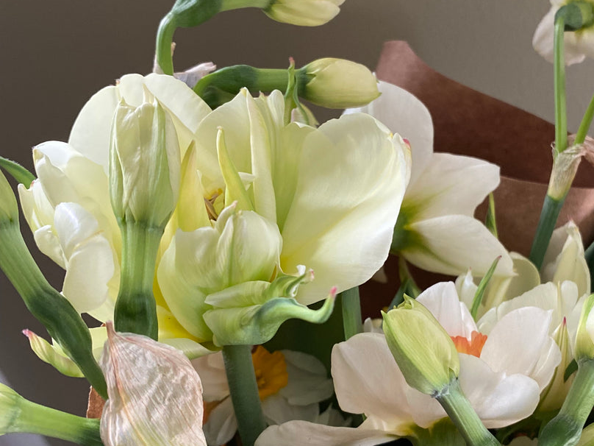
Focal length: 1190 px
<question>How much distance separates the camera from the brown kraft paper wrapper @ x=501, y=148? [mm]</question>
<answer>Approx. 543 mm</answer>
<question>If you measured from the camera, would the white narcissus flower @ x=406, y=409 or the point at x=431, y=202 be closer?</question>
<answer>The white narcissus flower @ x=406, y=409</answer>
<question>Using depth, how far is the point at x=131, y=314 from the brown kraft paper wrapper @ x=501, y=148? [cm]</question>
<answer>Approx. 25.5 cm</answer>
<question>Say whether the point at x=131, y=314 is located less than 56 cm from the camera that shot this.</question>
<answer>Yes</answer>
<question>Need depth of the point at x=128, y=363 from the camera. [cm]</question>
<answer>Approx. 30.6 cm</answer>
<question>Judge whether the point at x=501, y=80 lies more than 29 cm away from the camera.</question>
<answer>Yes</answer>
